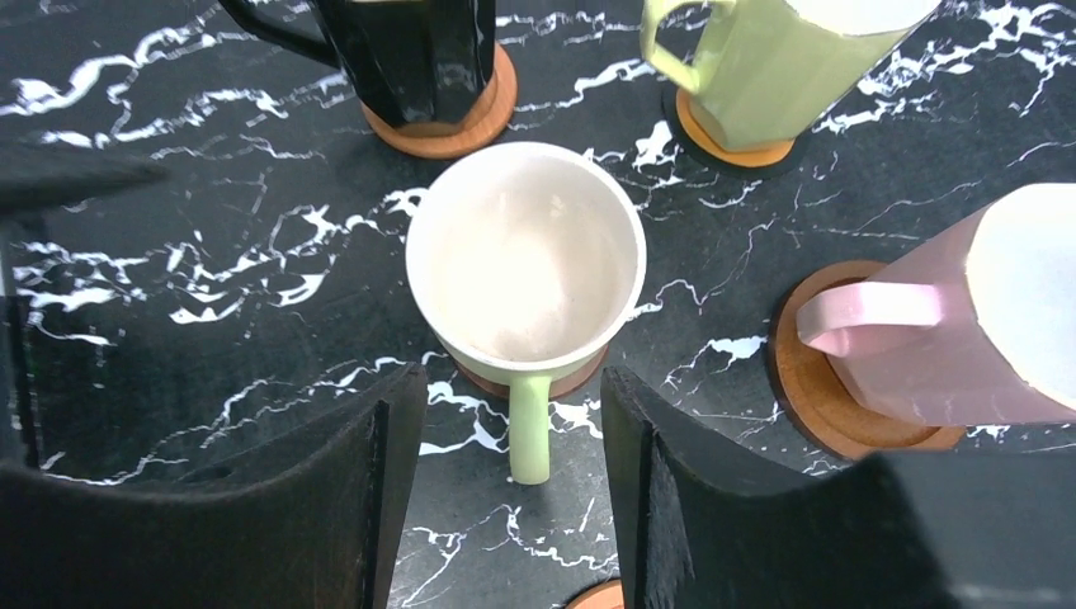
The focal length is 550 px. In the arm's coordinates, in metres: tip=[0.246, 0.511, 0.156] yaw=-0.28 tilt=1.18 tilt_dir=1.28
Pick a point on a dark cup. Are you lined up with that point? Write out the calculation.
Dark cup: at (409, 47)
Where the gripper would land if lowered straight down: (510, 398)
Error right in the picture ≈ -0.043 m
Error up in the picture ≈ 0.144 m
Picture right, in the arm's axes = (cos(yaw), sin(yaw)) = (cos(-0.28), sin(-0.28)) = (0.961, -0.276)
Picture up, in the arm's axes = (-sin(yaw), cos(yaw)) = (0.276, 0.961)
Move = error right * picture right + error up * picture up = -0.043 * (0.961, -0.276) + 0.144 * (0.276, 0.961) = (-0.002, 0.150) m
Goal = tip + move = (0.246, 0.511) + (-0.002, 0.150) = (0.244, 0.661) m
Distance to move = sqrt((-0.002)^2 + 0.150^2) = 0.150 m
Lined up (within 0.02 m)? 0.150 >= 0.02, so no
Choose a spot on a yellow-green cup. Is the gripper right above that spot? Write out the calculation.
Yellow-green cup: at (524, 234)
Where the gripper would land if lowered straight down: (510, 398)
Error right in the picture ≈ 0.006 m
Error up in the picture ≈ 0.074 m
Picture right, in the arm's axes = (cos(yaw), sin(yaw)) = (cos(-0.28), sin(-0.28)) = (0.961, -0.276)
Picture up, in the arm's axes = (-sin(yaw), cos(yaw)) = (0.276, 0.961)
Move = error right * picture right + error up * picture up = 0.006 * (0.961, -0.276) + 0.074 * (0.276, 0.961) = (0.026, 0.069) m
Goal = tip + move = (0.246, 0.511) + (0.026, 0.069) = (0.272, 0.580) m
Distance to move = sqrt(0.026^2 + 0.069^2) = 0.074 m
Lined up (within 0.02 m)? 0.074 >= 0.02, so no
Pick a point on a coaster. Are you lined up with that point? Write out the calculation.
Coaster: at (845, 428)
Where the gripper would land if lowered straight down: (510, 398)
Error right in the picture ≈ 0.168 m
Error up in the picture ≈ -0.003 m
Picture right, in the arm's axes = (cos(yaw), sin(yaw)) = (cos(-0.28), sin(-0.28)) = (0.961, -0.276)
Picture up, in the arm's axes = (-sin(yaw), cos(yaw)) = (0.276, 0.961)
Move = error right * picture right + error up * picture up = 0.168 * (0.961, -0.276) + (-0.003) * (0.276, 0.961) = (0.161, -0.049) m
Goal = tip + move = (0.246, 0.511) + (0.161, -0.049) = (0.407, 0.462) m
Distance to move = sqrt(0.161^2 + (-0.049)^2) = 0.168 m
Lined up (within 0.02 m)? 0.168 >= 0.02, so no
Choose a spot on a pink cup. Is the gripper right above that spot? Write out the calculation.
Pink cup: at (943, 336)
Where the gripper would land if lowered straight down: (510, 398)
Error right in the picture ≈ 0.151 m
Error up in the picture ≈ 0.020 m
Picture right, in the arm's axes = (cos(yaw), sin(yaw)) = (cos(-0.28), sin(-0.28)) = (0.961, -0.276)
Picture up, in the arm's axes = (-sin(yaw), cos(yaw)) = (0.276, 0.961)
Move = error right * picture right + error up * picture up = 0.151 * (0.961, -0.276) + 0.020 * (0.276, 0.961) = (0.151, -0.022) m
Goal = tip + move = (0.246, 0.511) + (0.151, -0.022) = (0.397, 0.489) m
Distance to move = sqrt(0.151^2 + (-0.022)^2) = 0.153 m
Lined up (within 0.02 m)? 0.153 >= 0.02, so no
